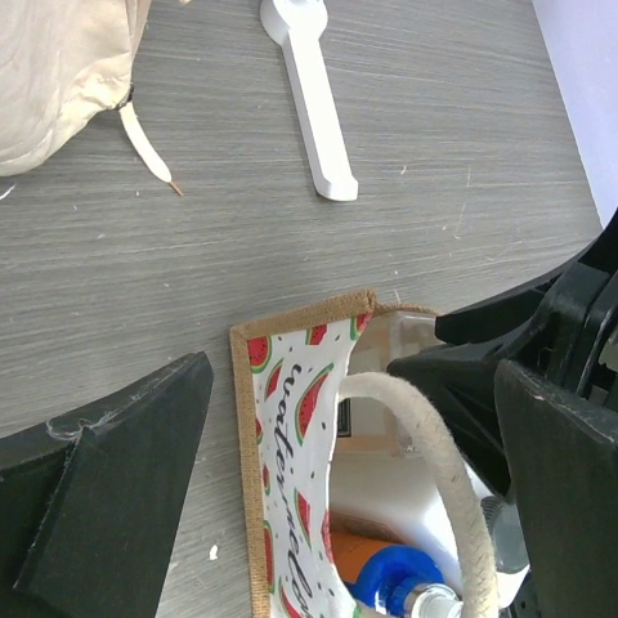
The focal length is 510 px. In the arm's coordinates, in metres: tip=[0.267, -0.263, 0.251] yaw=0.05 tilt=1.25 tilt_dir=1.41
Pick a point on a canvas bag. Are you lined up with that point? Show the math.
Canvas bag: pixel (298, 456)
Going straight down, the gripper lands at: (169, 425)
Offset right in the picture: about 0.052 m
Offset up in the picture: about -0.021 m
Picture right, in the arm's axes = (cos(yaw), sin(yaw)) = (cos(0.05), sin(0.05)) = (0.999, 0.050)
Picture up, in the arm's axes = (-sin(yaw), cos(yaw)) = (-0.050, 0.999)
Move = offset right * picture right + offset up * picture up = 0.052 * (0.999, 0.050) + (-0.021) * (-0.050, 0.999) = (0.053, -0.018) m
New position = tip + move = (0.267, -0.263) + (0.053, -0.018) = (0.320, -0.281) m
Distance to move = sqrt(0.053^2 + (-0.018)^2) = 0.056 m
Lined up (within 0.02 m)? 0.056 >= 0.02, so no
